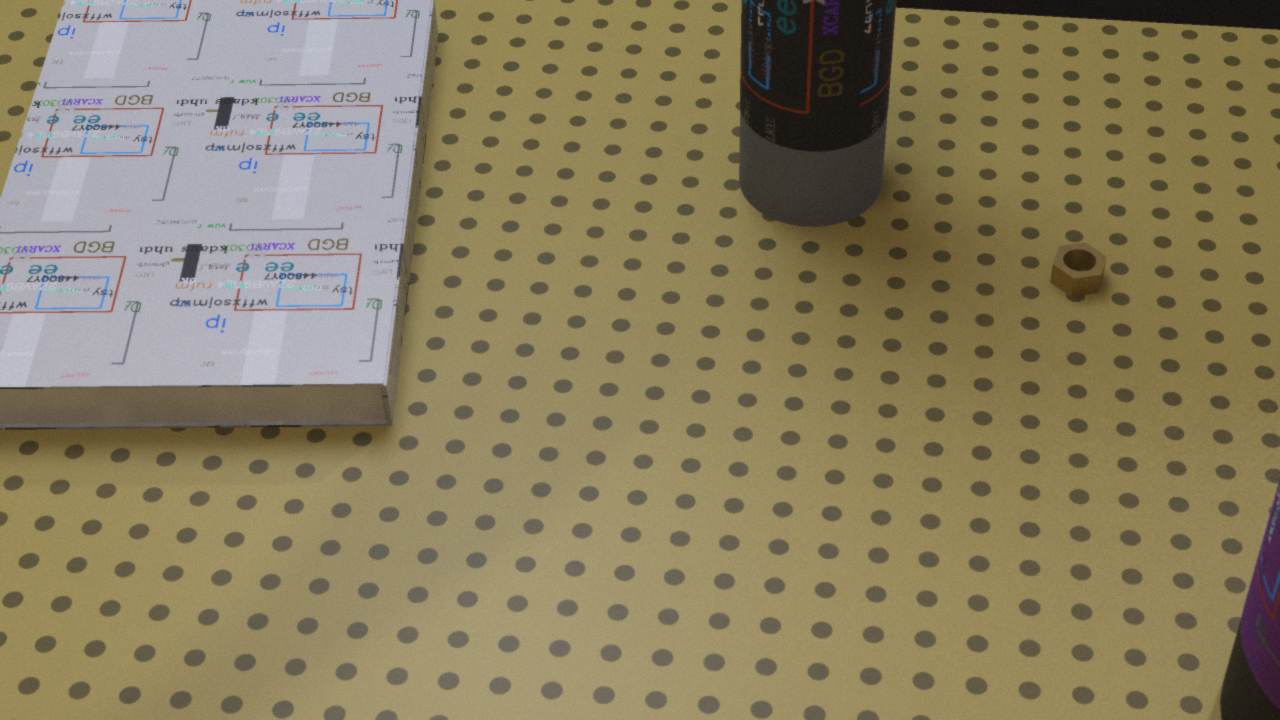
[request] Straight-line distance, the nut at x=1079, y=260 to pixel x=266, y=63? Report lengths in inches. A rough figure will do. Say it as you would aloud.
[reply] Fourteen inches.
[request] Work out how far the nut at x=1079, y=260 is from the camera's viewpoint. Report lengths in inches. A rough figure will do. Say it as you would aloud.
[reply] Thirty-four inches.
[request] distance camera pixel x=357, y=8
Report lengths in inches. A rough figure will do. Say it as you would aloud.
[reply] Thirty-eight inches.
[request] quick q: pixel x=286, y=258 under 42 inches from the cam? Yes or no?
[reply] Yes.
